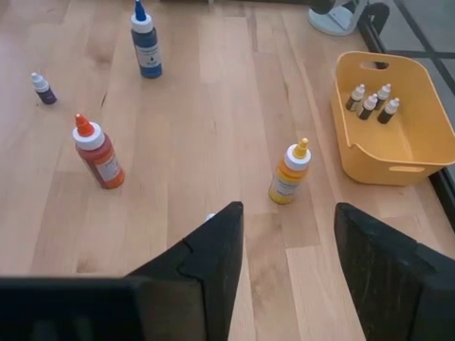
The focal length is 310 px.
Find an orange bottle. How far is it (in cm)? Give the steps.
Pixel: (93, 142)
Opposite edges: (83, 160), (110, 141)
Span in pixels = sqrt((110 - 83)**2 + (160 - 141)**2) = 33 px
Actual span ~ 3.4 cm
Depth = focal length * actual span / span in pixels = 310 * 3.4 / 33 = 31.9 cm
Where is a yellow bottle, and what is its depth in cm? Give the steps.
Pixel: (291, 171)
Opposite edges: (280, 164), (303, 176)
Span in pixels = sqrt((303 - 280)**2 + (176 - 164)**2) = 26 px
Actual span ~ 3.0 cm
Depth = focal length * actual span / span in pixels = 310 * 3.0 / 26 = 35.8 cm
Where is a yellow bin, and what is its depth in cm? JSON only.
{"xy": [396, 152], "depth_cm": 47.8}
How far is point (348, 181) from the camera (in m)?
0.441
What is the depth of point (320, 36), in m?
0.619
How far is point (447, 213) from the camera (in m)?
0.431
